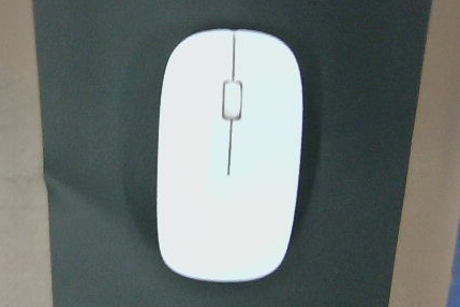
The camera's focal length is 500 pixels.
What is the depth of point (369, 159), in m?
0.22
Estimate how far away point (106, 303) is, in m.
0.25
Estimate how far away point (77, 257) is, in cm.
24.1
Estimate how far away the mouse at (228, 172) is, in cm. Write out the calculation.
Physical span ≈ 11.1 cm
Edges: (224, 282), (234, 30)
Span in the image = √((234 - 224)² + (282 - 30)²) = 252 px
Distance from the camera = focal length · physical span / span in the image = 500 · 11.1 / 252 = 22.0 cm
